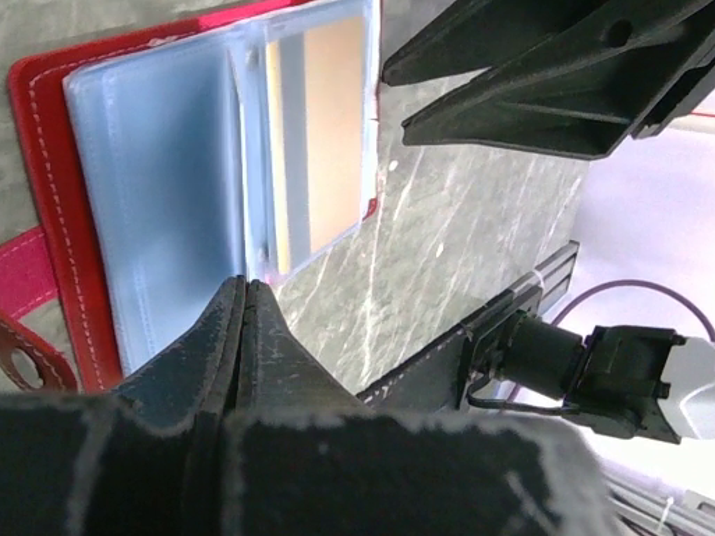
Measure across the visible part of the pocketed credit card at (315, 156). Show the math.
Physical size ≈ 8.4 cm
Edges: (315, 28), (315, 251)
Apparent size = 251 - 28 = 223 px
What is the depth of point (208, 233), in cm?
18.9
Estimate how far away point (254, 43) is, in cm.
18.2
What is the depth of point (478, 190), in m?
0.410
